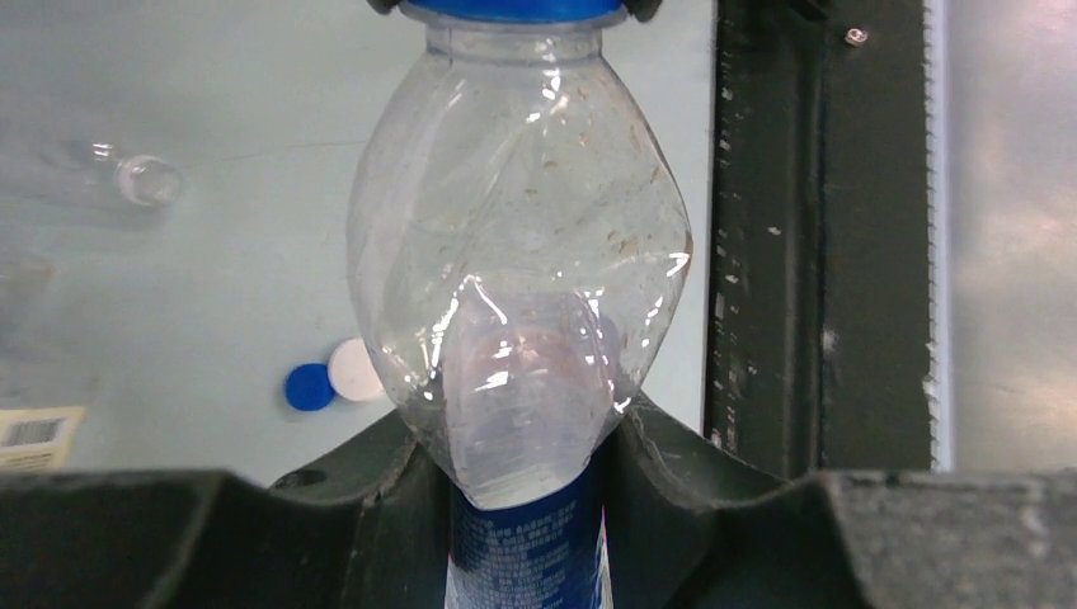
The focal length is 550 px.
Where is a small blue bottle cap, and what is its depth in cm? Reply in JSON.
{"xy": [307, 390], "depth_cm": 33.8}
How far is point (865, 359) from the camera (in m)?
0.309
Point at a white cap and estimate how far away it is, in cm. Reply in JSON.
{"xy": [353, 377], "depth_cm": 33.4}
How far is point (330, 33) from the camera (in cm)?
37.6
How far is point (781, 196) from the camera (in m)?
0.326
